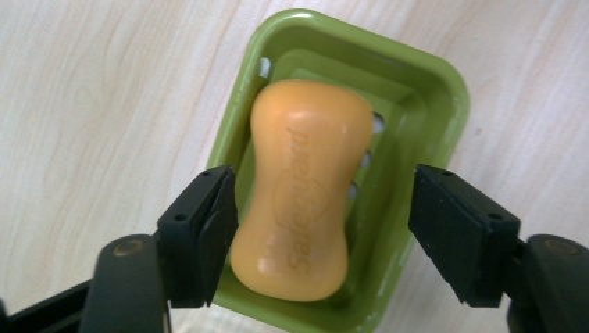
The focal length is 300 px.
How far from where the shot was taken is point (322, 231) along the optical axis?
0.12 metres

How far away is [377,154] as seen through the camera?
0.15 meters

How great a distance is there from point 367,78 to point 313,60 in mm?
27

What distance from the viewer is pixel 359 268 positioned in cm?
14.7

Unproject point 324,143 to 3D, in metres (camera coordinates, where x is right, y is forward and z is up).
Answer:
(0.012, 0.115, 0.008)

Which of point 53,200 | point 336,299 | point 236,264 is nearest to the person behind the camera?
point 236,264

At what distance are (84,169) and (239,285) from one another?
10.9 centimetres

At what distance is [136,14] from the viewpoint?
0.511 feet

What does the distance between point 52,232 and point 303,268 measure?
0.495 ft

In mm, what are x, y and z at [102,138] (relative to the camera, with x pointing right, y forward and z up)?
(-104, 163, 15)

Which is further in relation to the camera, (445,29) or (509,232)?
(445,29)

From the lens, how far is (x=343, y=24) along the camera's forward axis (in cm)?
12.2

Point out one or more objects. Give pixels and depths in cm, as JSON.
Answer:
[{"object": "green soap dish", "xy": [432, 117], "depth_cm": 13.4}, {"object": "orange soap bar", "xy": [302, 188], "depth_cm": 11.6}]

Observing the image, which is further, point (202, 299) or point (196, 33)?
point (196, 33)

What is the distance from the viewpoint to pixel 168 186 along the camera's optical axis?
163mm

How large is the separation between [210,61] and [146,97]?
0.04 meters

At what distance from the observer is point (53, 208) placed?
168mm

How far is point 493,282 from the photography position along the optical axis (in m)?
0.07
